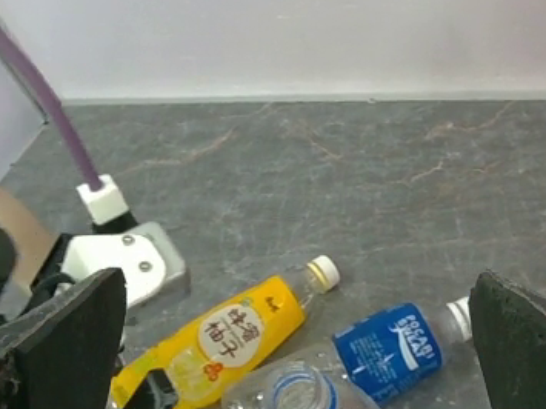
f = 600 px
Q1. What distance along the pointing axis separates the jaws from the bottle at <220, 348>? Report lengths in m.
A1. Approx. 0.145 meters

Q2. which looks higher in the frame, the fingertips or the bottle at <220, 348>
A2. The fingertips

